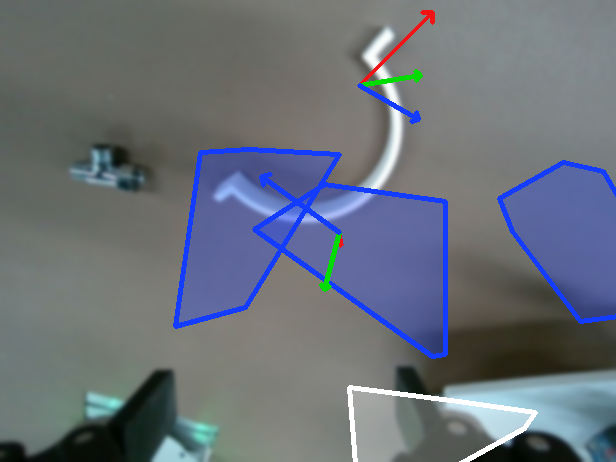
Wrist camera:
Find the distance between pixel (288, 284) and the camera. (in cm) 40.2
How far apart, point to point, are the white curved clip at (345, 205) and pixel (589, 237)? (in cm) 23.5
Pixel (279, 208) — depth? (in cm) 34.2
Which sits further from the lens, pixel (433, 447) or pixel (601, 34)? pixel (601, 34)
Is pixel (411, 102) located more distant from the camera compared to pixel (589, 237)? No
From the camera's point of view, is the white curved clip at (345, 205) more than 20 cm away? Yes
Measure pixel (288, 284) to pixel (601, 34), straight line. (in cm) 33.3
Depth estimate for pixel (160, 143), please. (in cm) 33.2
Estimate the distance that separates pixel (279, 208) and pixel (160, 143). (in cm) 12.1
